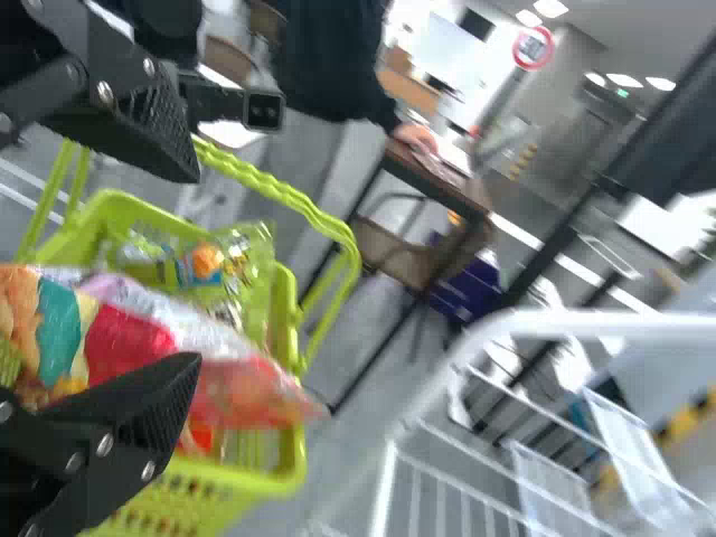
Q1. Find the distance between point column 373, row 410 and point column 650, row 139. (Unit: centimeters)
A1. 141.2 centimeters.

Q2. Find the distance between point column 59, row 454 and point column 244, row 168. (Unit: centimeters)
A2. 32.0 centimeters.

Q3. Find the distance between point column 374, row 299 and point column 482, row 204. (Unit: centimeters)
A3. 129.3 centimeters.

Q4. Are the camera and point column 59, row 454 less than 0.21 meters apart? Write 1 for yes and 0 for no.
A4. 1

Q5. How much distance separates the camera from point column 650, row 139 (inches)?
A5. 58.2 inches.

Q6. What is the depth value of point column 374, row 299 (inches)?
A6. 94.9 inches.

